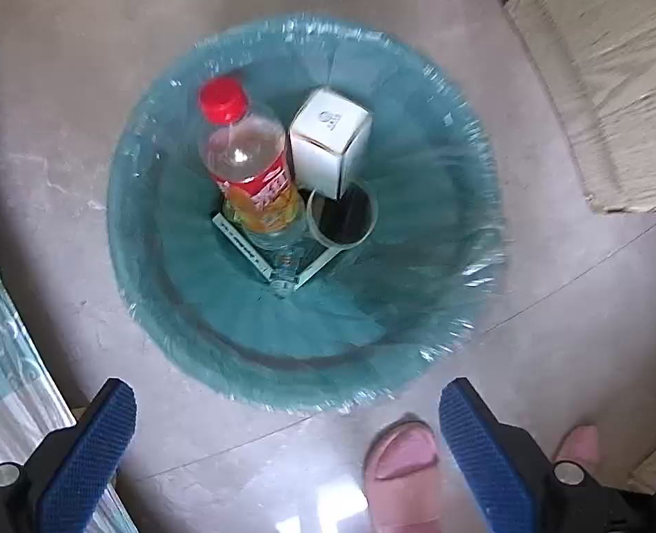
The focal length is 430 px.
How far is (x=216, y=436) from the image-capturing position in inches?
19.72

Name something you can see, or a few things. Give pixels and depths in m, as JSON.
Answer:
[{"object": "bottle", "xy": [254, 171], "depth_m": 0.297}, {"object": "pink slipper", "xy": [402, 489], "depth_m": 0.510}, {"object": "red cap", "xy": [222, 99], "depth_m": 0.254}, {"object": "white box", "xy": [328, 139], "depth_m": 0.312}, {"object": "teal-lined trash bin", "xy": [175, 289], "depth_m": 0.276}]

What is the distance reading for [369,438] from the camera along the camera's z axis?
53.5 cm

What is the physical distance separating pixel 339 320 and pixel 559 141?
456 mm

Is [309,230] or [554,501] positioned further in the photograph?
[309,230]

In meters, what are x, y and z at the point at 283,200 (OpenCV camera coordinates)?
(-0.038, -0.056, 0.364)

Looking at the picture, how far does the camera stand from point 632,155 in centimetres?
43.5

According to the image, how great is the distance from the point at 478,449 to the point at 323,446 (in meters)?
0.477

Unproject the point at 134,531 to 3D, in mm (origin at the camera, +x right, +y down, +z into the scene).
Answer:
(-204, 288, 364)

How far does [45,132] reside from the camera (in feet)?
1.447

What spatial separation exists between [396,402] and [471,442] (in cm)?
46.7

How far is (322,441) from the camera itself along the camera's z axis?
524 mm

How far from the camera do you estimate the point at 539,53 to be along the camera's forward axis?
51.5 cm

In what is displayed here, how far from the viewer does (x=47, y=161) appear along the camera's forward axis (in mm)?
444

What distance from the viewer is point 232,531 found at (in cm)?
51.1

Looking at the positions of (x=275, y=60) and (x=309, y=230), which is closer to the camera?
(x=275, y=60)

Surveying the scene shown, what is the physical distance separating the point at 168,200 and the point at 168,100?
9.2 cm
